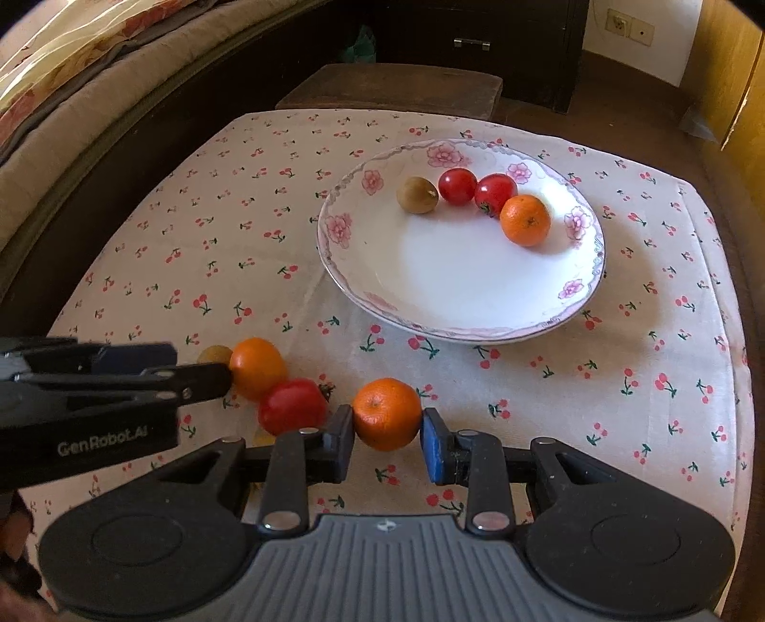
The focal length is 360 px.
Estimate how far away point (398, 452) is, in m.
0.179
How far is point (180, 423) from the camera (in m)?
0.194
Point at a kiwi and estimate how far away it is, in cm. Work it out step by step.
Location: (417, 193)
Opposite edges: (396, 195), (439, 195)
Apparent span = 439 - 396 = 43 px
Actual span ≈ 3.0 cm
Depth = focal length × actual span / apparent span = 360 × 3.0 / 43 = 25.1 cm
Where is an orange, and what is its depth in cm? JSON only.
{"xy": [525, 219], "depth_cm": 20.7}
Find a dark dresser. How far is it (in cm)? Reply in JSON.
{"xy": [477, 43], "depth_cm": 65.8}
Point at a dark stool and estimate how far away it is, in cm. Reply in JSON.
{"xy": [391, 91], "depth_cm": 37.4}
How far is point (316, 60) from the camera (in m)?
0.573
